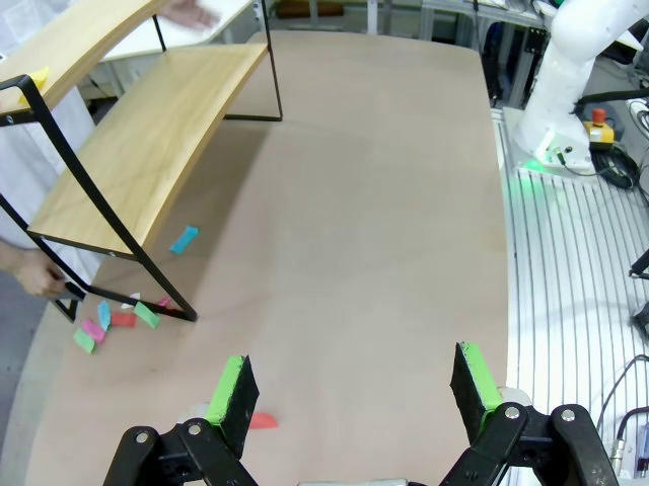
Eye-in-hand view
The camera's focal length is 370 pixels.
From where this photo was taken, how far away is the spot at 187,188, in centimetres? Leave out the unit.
57.5
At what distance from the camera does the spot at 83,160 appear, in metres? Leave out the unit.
0.397
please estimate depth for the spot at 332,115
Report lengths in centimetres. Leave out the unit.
65.3
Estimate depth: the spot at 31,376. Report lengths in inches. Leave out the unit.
46.9
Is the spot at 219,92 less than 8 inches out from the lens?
no
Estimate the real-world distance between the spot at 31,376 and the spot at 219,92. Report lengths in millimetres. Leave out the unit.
1606
